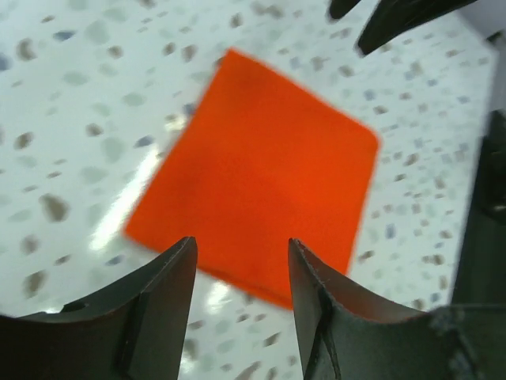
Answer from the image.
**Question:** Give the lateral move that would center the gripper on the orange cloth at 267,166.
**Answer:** The left-right offset of the orange cloth at 267,166 with respect to the end effector is 1.9 centimetres right.

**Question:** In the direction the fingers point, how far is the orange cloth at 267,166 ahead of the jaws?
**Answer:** The orange cloth at 267,166 lies ahead of the gripper tips, along the gripper axis, by 15.7 centimetres.

